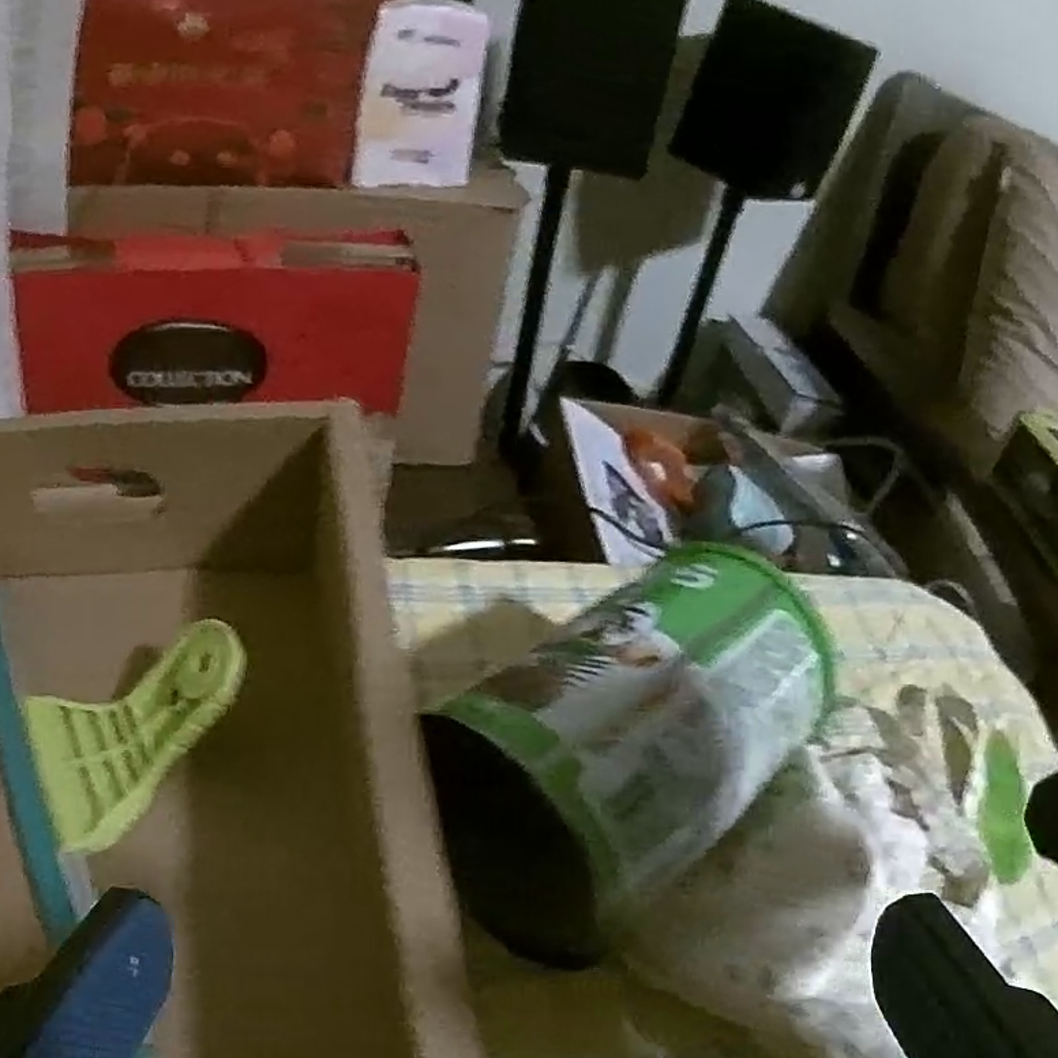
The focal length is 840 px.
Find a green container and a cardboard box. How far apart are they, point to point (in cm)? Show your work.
Green container: pixel (597, 765), depth ≈ 23.6 cm
Cardboard box: pixel (461, 229), depth ≈ 60.5 cm
Difference in the image plane ≈ 37.4 cm
Depth difference = 60.5 - 23.6 = 36.9 cm
Distance = √(difference in the image plane² + depth difference²) = √(37.4² + 36.9²) = 52.5 cm
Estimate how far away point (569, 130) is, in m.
0.657
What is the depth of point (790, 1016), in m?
0.241
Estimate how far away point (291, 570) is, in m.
0.389
